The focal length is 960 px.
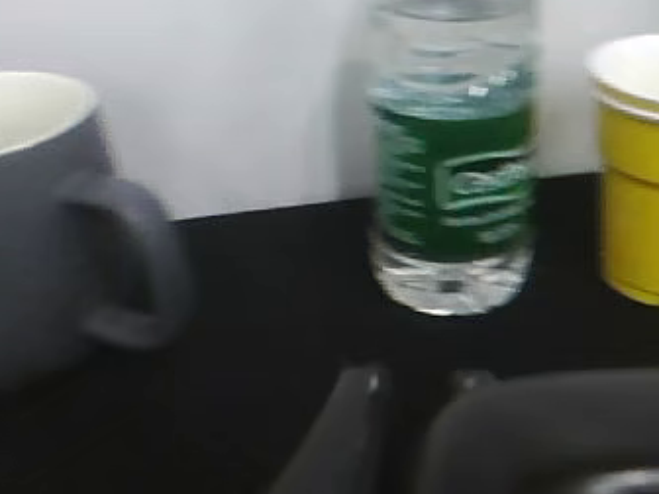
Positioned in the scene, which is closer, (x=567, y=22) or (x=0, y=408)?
(x=0, y=408)

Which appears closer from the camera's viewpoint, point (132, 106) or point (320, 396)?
point (320, 396)

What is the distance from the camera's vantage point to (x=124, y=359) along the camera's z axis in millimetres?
327

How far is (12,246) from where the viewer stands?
296 mm

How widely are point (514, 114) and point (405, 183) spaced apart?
0.141 ft

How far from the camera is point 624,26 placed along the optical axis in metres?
0.40

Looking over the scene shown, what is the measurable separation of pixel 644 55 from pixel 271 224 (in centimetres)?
16.3

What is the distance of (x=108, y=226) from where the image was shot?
0.32m

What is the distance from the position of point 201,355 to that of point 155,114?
11.3cm

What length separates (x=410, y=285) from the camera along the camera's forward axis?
33.8cm

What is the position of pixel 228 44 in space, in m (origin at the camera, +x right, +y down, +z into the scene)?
(-0.040, -0.080, 0.379)

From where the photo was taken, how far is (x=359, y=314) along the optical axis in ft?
1.12

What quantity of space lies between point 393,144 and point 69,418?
13.2 cm

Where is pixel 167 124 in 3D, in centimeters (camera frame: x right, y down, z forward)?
(-6.5, -5.0, 39.3)

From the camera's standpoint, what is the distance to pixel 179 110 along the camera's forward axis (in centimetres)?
39.0

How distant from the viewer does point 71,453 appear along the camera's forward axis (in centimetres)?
28.9

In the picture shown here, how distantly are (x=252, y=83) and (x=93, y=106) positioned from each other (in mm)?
87

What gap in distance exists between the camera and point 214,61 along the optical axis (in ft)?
1.25

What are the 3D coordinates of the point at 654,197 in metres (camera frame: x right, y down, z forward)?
(0.108, -0.017, 0.315)

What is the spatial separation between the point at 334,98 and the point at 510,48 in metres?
0.11

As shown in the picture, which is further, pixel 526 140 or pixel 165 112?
pixel 165 112
